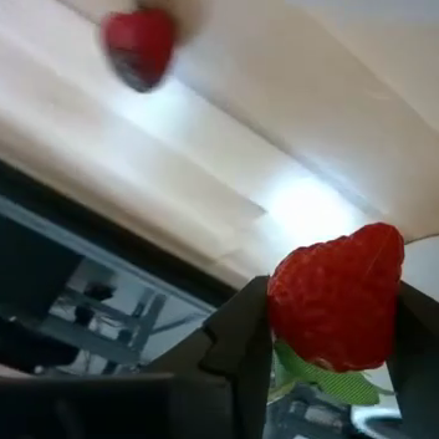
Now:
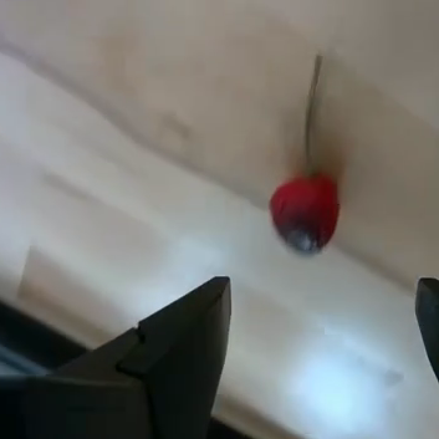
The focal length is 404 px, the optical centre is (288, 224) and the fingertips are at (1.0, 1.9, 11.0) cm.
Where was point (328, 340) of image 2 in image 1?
[199, 171]
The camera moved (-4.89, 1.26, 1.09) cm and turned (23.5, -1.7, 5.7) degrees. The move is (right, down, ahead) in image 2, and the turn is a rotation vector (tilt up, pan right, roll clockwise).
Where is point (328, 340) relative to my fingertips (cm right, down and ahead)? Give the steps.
Same point in image 1: (199, 171)
Lens distortion: small
Corrected for the turn = (199, 171) rotated by (-23.5, 1.7, -5.7) degrees = (212, 349)
Parallax in x = 212 - 328 = -116 px
Pixels from centre = 212 - 288 = -76 px
Depth = (focal length × move right - pixels from centre × move ahead) / parallax = (404 × (-4.89) - (-76) × 1.09) / (-116) = (-1975.56 - (-82.84)) / (-116) = -1892.72 / (-116) = 16.3 cm
Right of the camera = (x - centre x) × depth / focal length = (328 - 288) × 16.3 / 404 = 1.6 cm
Down from the camera = (y - centre y) × depth / focal length = (340 - 224) × 16.3 / 404 = 4.7 cm
From the fingertips = (right, down, depth) - fingertips = (1.6, 4.7, 16.3) - (1.0, 1.9, 11.0) = (0.6, 2.8, 5.3) cm
If I closed now, would that point be between the fingertips? no
